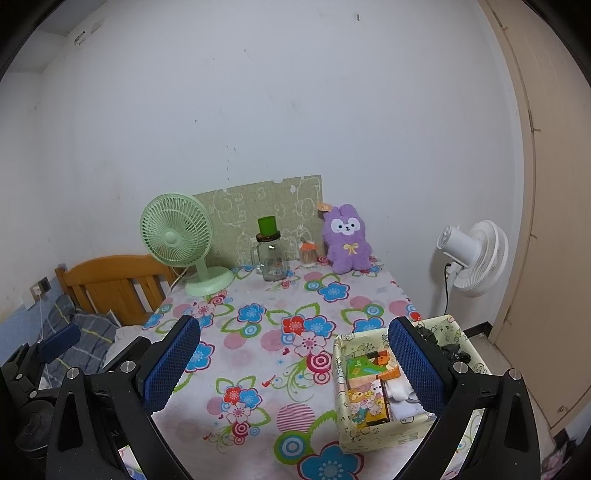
An arrow drawn on the photo from the green lid at <267, 225> to the white fan at <479, 252> points which way horizontally, left or right? right
Suppose the green lid at <267, 225> is dragged straight away from the green desk fan at <177, 232>. Which way does it move in the camera's view, left or right? right
If something were placed exactly halfway between the purple plush rabbit at <343, 230> and the white fan at <479, 252>, would it appear to the left of the purple plush rabbit at <343, 230>? no
If the green desk fan at <177, 232> and the purple plush rabbit at <343, 230> were swept rightward together in the camera's view, which of the purple plush rabbit at <343, 230> or the green desk fan at <177, 232> would be at the back, liable to be bumped from behind? the green desk fan
